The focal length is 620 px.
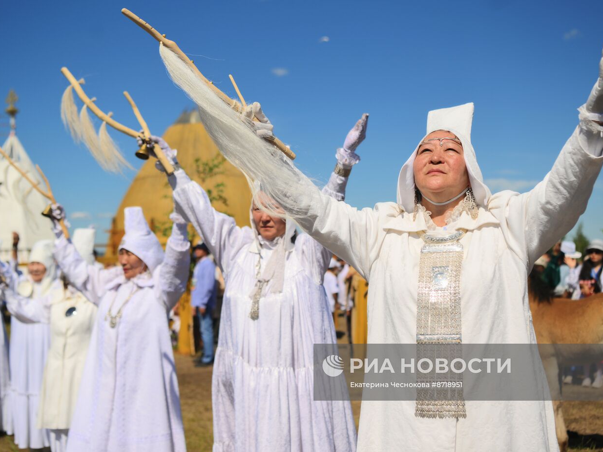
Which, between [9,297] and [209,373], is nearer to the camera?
[9,297]

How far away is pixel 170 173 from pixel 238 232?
0.74 m

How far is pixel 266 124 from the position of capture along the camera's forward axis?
2613 mm

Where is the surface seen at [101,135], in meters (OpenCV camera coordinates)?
(-1.31, -0.59, 4.05)

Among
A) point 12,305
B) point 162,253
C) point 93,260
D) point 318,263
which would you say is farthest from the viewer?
point 93,260

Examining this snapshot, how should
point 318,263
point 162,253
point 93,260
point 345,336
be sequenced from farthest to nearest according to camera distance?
point 345,336 > point 93,260 > point 162,253 > point 318,263

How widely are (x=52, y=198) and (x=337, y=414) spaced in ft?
10.6

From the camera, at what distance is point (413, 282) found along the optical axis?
2608 mm

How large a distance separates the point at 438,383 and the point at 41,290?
6.42m

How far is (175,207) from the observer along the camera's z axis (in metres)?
4.40

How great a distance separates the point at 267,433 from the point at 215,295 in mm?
8344

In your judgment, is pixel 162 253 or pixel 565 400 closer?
pixel 162 253

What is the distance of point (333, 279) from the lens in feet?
44.4

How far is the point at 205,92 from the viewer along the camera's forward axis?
2541mm

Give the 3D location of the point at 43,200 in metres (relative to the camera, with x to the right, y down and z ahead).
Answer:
(-9.02, -0.90, 21.68)

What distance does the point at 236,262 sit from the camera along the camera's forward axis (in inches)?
178

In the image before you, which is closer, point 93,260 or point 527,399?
point 527,399

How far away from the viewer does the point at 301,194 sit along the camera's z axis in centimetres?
249

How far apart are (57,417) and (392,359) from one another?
4414 millimetres

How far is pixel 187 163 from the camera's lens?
97.5 ft

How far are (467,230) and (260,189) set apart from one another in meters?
0.94

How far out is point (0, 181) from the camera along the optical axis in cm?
752

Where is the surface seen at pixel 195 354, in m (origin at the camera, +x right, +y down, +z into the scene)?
(-2.33, 2.82, 13.59)
